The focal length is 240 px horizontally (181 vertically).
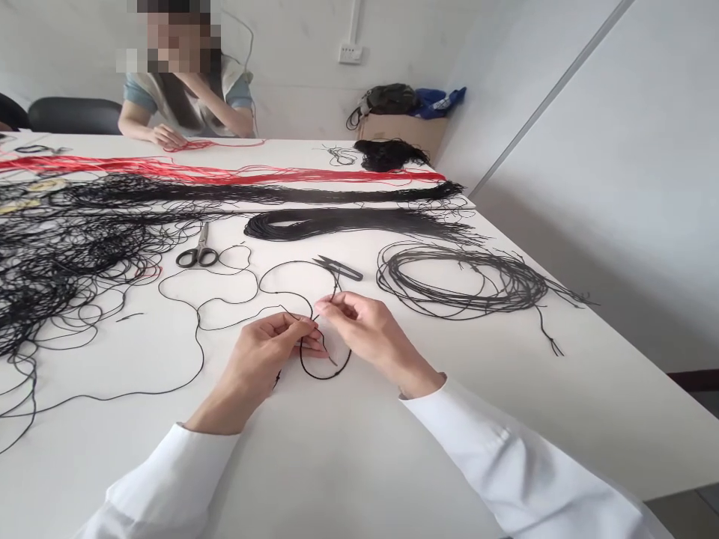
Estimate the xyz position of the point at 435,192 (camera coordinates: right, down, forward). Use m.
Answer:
(0.194, -0.269, 0.654)

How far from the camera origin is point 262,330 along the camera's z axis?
25.0 centimetres

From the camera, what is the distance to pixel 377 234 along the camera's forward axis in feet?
1.62

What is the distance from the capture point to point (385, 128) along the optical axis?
1497mm

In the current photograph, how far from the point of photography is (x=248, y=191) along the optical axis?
1.752 feet

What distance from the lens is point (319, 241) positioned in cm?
45.0

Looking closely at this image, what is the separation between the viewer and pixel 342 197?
22.40 inches

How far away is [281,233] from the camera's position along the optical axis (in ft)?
1.46

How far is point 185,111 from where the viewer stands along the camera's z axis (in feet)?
2.58

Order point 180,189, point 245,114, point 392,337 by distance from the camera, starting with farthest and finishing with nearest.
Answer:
point 245,114, point 180,189, point 392,337

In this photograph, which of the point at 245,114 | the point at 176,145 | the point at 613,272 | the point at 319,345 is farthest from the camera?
the point at 613,272

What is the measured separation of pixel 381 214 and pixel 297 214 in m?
0.19

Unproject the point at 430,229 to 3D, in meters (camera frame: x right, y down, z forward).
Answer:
(0.150, -0.113, 0.534)

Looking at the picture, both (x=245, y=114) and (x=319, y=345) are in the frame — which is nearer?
(x=319, y=345)

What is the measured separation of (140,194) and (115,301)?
1.135ft

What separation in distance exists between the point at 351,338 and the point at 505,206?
130.8 centimetres

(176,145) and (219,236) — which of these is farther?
(176,145)

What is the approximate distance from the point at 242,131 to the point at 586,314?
1201 mm

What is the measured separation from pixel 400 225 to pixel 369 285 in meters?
0.23

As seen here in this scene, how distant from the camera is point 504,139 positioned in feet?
4.53

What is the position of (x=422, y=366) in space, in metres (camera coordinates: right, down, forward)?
(0.056, 0.117, 0.224)

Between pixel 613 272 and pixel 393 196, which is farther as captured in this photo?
pixel 613 272

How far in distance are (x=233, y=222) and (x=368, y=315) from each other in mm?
387
